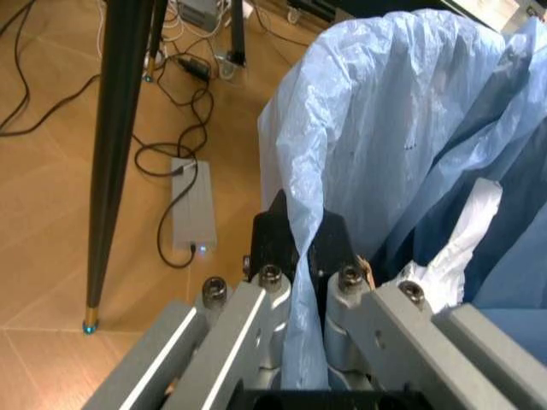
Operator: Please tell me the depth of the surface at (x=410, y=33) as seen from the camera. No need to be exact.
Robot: Estimated at 0.13m.
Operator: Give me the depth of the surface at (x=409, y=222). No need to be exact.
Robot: That's 0.18m.
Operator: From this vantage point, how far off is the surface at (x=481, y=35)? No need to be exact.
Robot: The depth is 0.14m.
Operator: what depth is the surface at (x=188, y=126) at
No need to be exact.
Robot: I'd estimate 1.10m.
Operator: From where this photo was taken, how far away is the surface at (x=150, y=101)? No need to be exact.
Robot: Looks like 1.08m.
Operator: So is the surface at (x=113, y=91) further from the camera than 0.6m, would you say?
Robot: no
